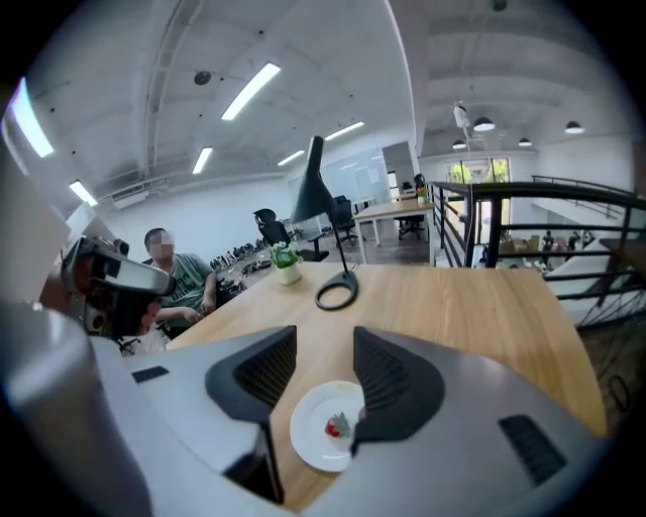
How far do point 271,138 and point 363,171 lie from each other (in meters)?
3.265

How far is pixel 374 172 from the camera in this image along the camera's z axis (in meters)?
4.467

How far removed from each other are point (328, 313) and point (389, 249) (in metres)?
2.359

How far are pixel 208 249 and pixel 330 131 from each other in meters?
5.285

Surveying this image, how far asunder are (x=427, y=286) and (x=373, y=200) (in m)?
5.015

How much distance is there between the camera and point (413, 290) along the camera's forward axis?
411 mm

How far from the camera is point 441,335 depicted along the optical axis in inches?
9.90

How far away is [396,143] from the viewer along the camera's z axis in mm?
3712

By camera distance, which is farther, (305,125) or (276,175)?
(276,175)

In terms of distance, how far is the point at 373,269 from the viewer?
1.947 ft

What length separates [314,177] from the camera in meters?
0.387

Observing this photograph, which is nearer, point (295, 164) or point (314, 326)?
point (314, 326)

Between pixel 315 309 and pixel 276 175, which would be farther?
pixel 276 175

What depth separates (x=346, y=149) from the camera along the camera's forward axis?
4.512 metres

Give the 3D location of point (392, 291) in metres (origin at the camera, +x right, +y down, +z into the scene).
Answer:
(0.212, 0.115, 0.439)

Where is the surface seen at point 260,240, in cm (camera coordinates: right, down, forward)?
(-239.1, -51.4, 548.5)

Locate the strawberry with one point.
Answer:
(330, 427)

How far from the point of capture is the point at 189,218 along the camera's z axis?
3608mm

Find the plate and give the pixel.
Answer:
(306, 433)
